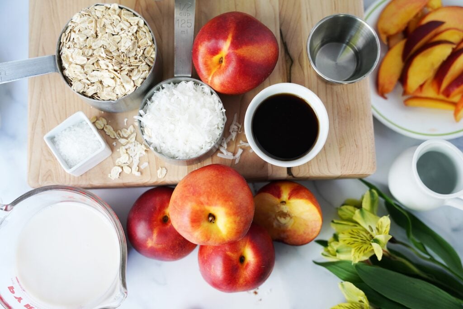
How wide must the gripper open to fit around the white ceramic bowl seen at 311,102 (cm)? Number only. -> 7.1
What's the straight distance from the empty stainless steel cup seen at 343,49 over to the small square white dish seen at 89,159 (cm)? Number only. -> 25.6
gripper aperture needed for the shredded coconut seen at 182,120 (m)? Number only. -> 0.071
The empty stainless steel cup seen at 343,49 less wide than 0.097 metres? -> Yep
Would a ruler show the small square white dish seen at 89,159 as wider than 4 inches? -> Nope
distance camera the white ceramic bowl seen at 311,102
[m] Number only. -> 0.489
